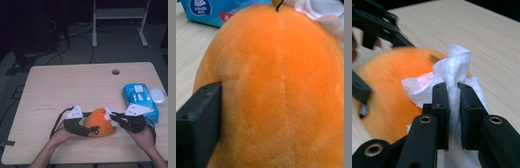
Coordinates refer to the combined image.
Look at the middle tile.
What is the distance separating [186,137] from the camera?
0.062 m

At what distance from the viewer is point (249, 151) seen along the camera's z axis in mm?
71

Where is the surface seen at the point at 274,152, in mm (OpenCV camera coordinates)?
(5, 24, 69)

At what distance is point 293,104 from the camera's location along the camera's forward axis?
0.235 feet

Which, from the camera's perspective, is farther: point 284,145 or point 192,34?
point 192,34

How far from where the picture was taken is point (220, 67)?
89 millimetres

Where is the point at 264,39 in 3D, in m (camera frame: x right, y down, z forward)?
(0.002, -0.019, 0.083)

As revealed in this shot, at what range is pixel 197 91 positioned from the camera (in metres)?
0.079

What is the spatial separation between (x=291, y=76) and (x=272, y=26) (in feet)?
0.085

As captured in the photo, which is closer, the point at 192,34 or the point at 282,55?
the point at 282,55

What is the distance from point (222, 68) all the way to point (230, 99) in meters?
0.015

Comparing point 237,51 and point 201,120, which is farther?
point 237,51

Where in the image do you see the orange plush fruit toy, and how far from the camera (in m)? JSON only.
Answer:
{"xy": [284, 99], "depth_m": 0.072}

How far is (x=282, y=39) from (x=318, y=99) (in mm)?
29

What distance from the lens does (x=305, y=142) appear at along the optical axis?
69 mm

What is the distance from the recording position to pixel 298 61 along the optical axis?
77mm

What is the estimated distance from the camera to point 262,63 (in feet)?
0.256

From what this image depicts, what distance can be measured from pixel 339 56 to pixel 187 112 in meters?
0.070
